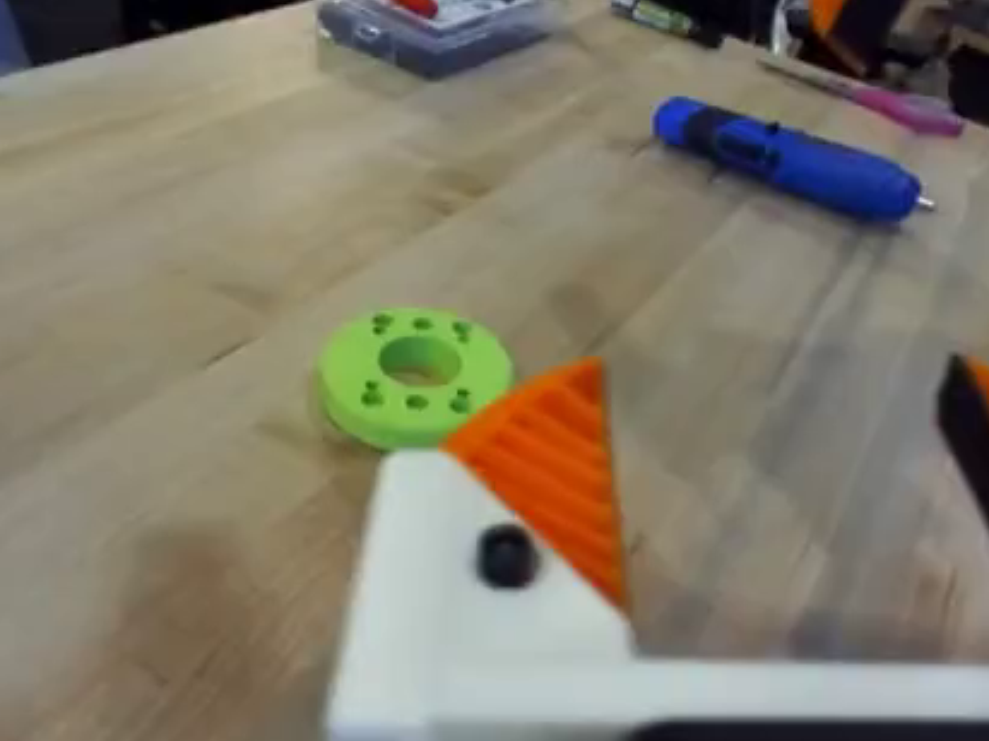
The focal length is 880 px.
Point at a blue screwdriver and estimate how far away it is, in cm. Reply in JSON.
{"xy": [790, 159], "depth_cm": 64.4}
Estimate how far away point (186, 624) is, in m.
0.302
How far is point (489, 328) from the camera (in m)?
0.467
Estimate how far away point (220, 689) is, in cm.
28.7
